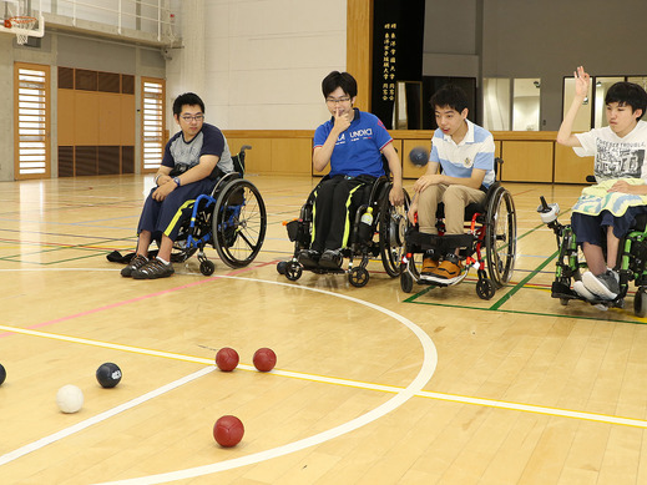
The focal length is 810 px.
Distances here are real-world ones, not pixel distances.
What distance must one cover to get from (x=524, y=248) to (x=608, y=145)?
2.24 m

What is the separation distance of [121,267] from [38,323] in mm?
1514

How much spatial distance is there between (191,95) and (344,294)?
1515 mm

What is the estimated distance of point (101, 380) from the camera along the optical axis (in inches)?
97.1

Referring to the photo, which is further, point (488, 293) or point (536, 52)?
point (536, 52)

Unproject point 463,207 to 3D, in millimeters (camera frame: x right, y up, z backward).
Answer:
(676, 169, -3941)

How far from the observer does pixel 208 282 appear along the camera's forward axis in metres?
4.40

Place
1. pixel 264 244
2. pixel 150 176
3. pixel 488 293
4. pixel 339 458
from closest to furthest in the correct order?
pixel 339 458
pixel 488 293
pixel 264 244
pixel 150 176

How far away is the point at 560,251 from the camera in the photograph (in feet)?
12.3

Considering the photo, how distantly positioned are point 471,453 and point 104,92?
15240 millimetres

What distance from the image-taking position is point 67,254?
17.4 feet

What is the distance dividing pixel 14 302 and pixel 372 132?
2.04m

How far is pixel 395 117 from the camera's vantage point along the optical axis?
15720mm

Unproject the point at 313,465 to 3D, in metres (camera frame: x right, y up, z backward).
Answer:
(-0.02, -0.53, -1.93)

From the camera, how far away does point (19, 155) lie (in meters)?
14.5

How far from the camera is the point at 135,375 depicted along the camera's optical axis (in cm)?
263

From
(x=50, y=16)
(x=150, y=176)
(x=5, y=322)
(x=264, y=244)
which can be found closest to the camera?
(x=5, y=322)

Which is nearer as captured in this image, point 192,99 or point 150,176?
point 192,99

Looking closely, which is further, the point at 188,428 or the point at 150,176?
the point at 150,176

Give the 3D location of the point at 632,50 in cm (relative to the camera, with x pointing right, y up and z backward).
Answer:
(606, 376, -1601)

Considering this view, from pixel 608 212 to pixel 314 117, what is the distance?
13.3 meters

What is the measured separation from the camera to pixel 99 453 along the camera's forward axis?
1.97 meters

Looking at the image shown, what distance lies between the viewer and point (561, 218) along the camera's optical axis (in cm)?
823
